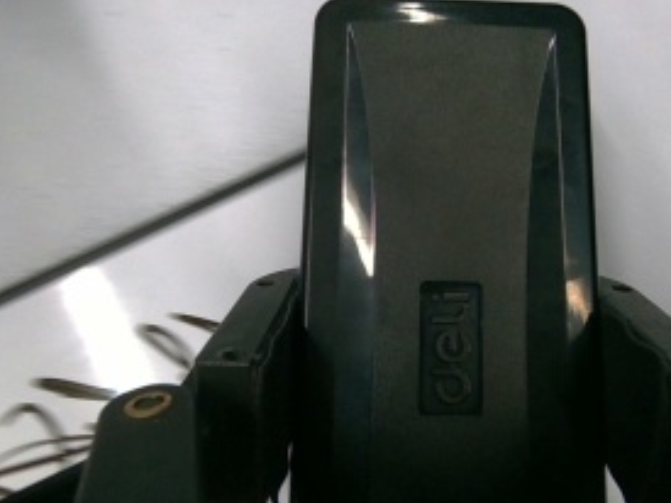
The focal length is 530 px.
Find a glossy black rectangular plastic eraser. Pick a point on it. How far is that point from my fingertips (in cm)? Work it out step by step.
Where the fingertips would meet: pixel (424, 299), depth: about 11.2 cm
Glossy black rectangular plastic eraser: pixel (450, 440), depth: about 7.5 cm
Ahead = object depth - fingertip depth = 7.5 - 11.2 = -3.7 cm
Right of the fingertips: about 0.1 cm
Down from the fingertips: about 1.8 cm
Straight-line distance = sqrt(ahead^2 + right^2 + down^2) = sqrt((-3.7)^2 + 0.1^2 + 1.8^2) = 4.1 cm
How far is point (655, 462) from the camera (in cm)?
6.4
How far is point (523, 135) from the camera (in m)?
0.08
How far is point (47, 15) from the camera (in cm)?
12.8
